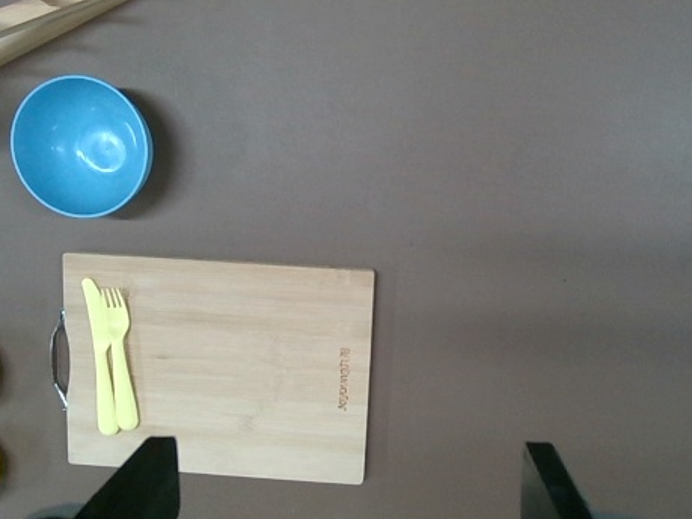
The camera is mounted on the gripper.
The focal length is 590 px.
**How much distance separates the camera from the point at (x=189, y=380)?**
About 64.0 cm.

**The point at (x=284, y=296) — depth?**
About 61.7 cm.

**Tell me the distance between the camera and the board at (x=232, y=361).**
About 63.2 cm.

